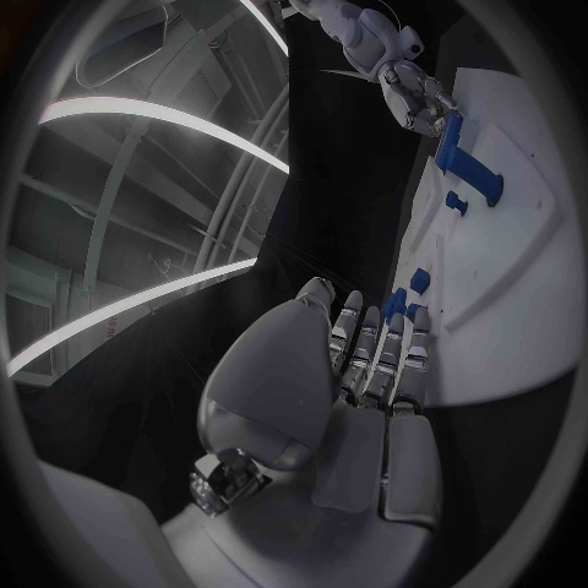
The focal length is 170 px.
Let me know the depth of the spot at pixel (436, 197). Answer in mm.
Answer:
Roughly 136 mm.
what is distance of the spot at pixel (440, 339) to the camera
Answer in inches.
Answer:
Roughly 3.3 in from the viewpoint.
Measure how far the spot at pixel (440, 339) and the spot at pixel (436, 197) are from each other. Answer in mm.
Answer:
About 136 mm.
